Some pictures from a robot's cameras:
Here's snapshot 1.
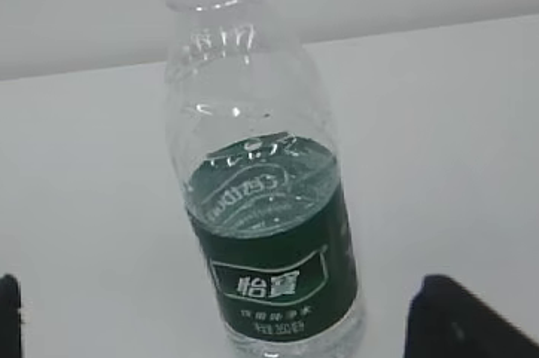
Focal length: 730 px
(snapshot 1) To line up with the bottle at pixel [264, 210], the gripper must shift right.
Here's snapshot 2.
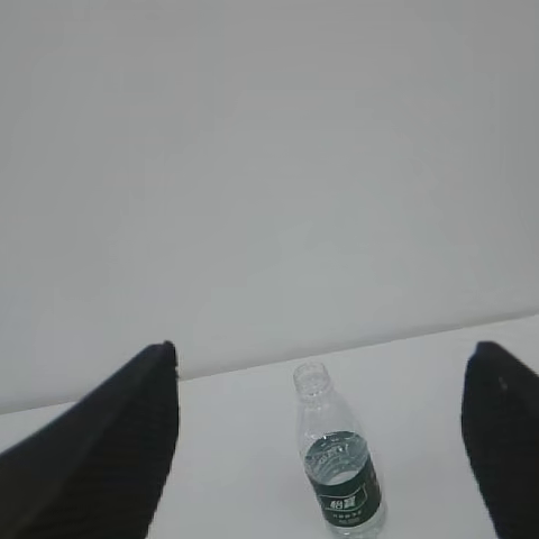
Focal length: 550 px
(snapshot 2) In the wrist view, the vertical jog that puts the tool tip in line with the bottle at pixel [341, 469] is 0.29 m down.
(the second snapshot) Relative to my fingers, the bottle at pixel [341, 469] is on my right.
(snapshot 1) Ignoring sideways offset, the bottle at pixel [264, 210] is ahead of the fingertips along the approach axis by 0.11 m.
